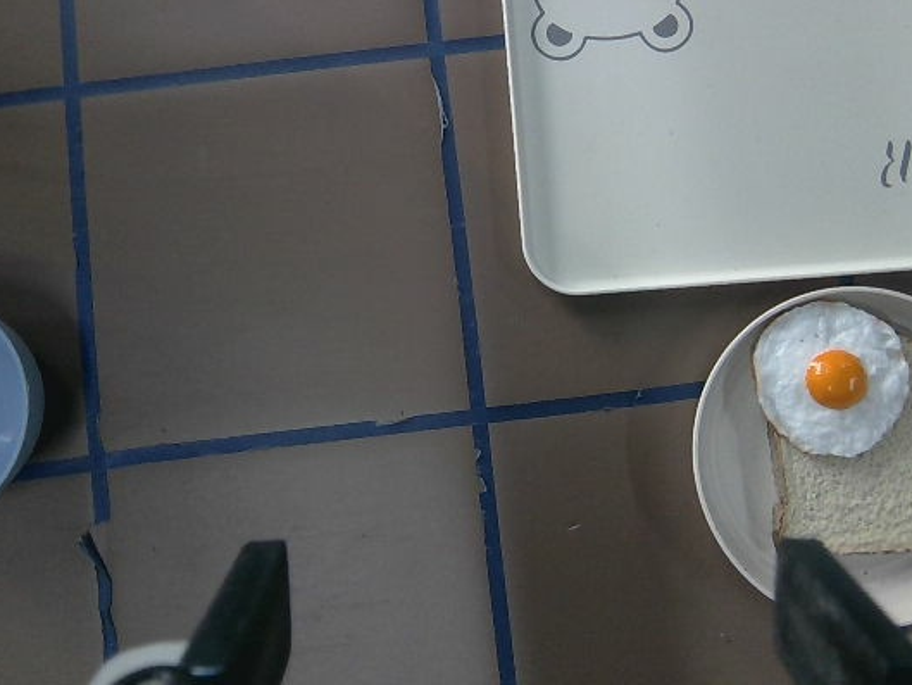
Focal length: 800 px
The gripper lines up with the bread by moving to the right.
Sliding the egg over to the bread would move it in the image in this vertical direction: down.
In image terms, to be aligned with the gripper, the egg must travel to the left.
